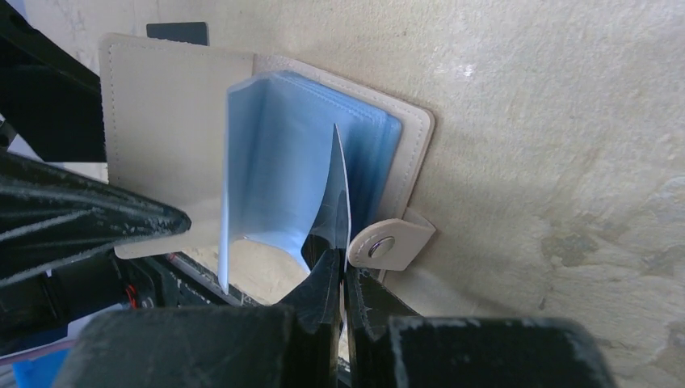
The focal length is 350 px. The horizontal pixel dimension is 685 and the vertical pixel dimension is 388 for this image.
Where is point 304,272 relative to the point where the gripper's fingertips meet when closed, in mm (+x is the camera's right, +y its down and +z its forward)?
(-25, 17, 59)

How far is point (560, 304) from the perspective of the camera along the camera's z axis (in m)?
0.118

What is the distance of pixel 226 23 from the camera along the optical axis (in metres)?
0.199

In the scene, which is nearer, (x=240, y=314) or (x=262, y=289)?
(x=240, y=314)

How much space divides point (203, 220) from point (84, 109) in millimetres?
71

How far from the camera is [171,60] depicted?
14.6cm

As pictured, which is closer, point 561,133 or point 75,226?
point 561,133

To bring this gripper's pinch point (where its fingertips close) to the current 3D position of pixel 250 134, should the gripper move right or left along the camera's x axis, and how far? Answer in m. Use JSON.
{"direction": "left", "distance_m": 0.046}

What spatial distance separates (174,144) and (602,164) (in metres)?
0.163

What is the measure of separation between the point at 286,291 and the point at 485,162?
15.1 cm

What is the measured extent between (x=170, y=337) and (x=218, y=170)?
0.512ft

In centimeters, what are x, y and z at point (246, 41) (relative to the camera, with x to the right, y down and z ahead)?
(-5.6, -8.6, 19.1)

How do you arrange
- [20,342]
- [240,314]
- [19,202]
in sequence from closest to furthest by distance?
[240,314] → [19,202] → [20,342]

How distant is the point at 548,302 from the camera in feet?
0.396

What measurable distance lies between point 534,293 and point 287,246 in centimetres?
12.4

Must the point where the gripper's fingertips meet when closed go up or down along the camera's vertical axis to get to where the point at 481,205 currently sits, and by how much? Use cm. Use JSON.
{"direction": "up", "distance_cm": 2.4}

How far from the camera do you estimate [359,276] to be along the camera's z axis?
4.18 inches

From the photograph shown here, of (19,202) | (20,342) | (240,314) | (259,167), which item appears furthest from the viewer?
(20,342)

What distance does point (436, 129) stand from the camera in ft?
0.435

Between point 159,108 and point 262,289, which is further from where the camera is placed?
point 262,289

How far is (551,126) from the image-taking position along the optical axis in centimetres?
10.8

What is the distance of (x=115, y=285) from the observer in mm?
389

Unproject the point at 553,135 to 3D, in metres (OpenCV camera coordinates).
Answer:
(0.064, -0.020, 0.108)

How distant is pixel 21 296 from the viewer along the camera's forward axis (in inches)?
12.73

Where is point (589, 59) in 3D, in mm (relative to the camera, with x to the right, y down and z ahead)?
(68, -39, 98)

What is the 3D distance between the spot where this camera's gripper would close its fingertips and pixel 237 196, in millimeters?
67

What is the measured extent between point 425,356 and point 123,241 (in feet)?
0.526
